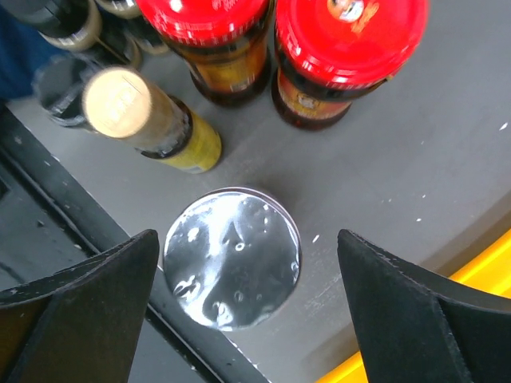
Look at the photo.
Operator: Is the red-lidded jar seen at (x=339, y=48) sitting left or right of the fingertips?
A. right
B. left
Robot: A.
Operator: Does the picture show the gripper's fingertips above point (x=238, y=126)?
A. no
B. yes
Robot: A.
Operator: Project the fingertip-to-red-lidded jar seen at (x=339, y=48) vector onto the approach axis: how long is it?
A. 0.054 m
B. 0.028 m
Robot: A.
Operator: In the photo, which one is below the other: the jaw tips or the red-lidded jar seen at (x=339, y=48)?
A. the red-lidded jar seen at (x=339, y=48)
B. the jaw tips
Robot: B.
